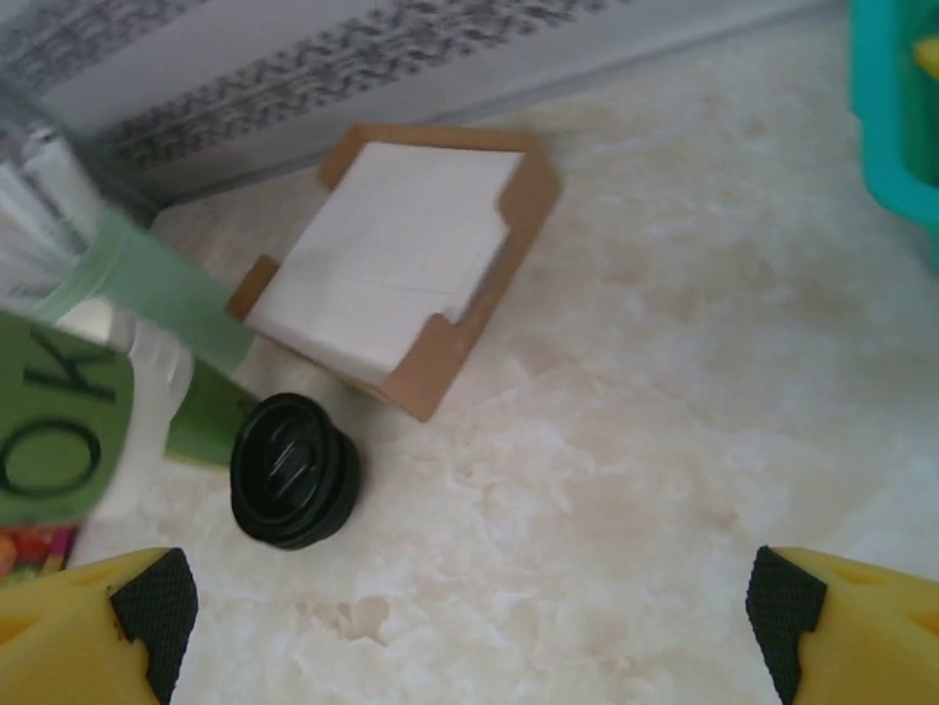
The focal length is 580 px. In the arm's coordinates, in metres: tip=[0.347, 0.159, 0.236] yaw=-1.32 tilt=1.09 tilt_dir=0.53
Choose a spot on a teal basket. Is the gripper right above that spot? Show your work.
Teal basket: at (895, 96)
Spot straight below the gripper: (705, 670)
Gap right in the image ≈ 0.133 m
Gap up in the image ≈ 0.189 m
Image right, in the arm's axes = (cos(yaw), sin(yaw)) = (cos(-1.32), sin(-1.32)) = (0.248, -0.969)
Image up, in the arm's axes = (-sin(yaw), cos(yaw)) = (0.969, 0.248)
Move = gap right × image right + gap up × image up = 0.133 × (0.248, -0.969) + 0.189 × (0.969, 0.248) = (0.216, -0.082) m
Goal = tip + move = (0.347, 0.159) + (0.216, -0.082) = (0.563, 0.077) m
Length of the move = √(0.216² + (-0.082)²) = 0.231 m
Lined up (within 0.02 m)? 0.231 ≥ 0.02, so no
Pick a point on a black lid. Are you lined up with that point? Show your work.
Black lid: at (295, 466)
Spot straight below the gripper: (705, 670)
Gap right in the image ≈ -0.229 m
Gap up in the image ≈ 0.129 m
Image right, in the arm's axes = (cos(yaw), sin(yaw)) = (cos(-1.32), sin(-1.32)) = (0.248, -0.969)
Image up, in the arm's axes = (-sin(yaw), cos(yaw)) = (0.969, 0.248)
Move = gap right × image right + gap up × image up = -0.229 × (0.248, -0.969) + 0.129 × (0.969, 0.248) = (0.068, 0.254) m
Goal = tip + move = (0.347, 0.159) + (0.068, 0.254) = (0.415, 0.413) m
Length of the move = √(0.068² + 0.254²) = 0.263 m
Lined up (within 0.02 m)? 0.263 ≥ 0.02, so no
